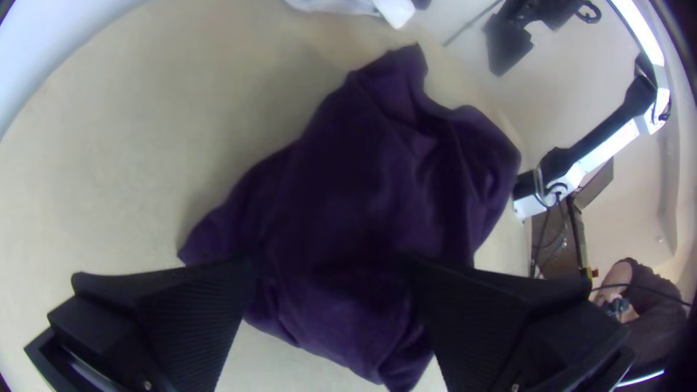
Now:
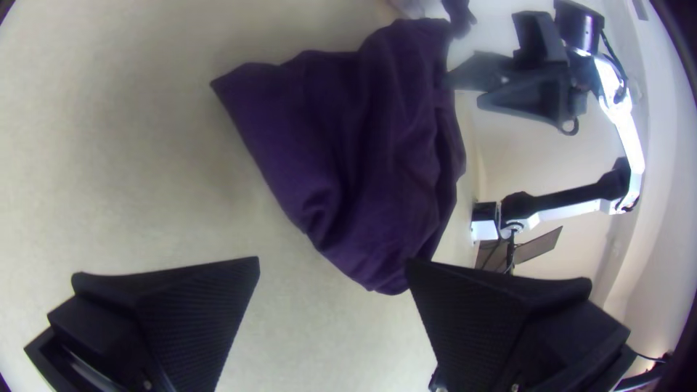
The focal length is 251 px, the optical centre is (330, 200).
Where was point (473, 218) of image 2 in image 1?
[514, 197]
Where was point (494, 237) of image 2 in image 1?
[542, 209]
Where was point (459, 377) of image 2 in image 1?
on the gripper
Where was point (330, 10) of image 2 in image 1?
[252, 80]
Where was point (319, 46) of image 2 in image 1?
[249, 136]
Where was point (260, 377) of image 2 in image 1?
out of view
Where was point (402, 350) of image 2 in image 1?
hidden
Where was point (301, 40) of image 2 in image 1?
[227, 143]
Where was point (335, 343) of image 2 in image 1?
out of view
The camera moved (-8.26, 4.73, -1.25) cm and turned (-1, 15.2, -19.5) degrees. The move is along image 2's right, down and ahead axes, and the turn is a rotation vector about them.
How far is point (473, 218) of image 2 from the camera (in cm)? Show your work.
In image 1: (514, 197)
Lens distortion: too large to triangulate
Estimated depth ≈ 47.7 cm
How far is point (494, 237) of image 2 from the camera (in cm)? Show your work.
In image 1: (542, 209)
Lens distortion: too large to triangulate
Estimated depth ≈ 45.2 cm
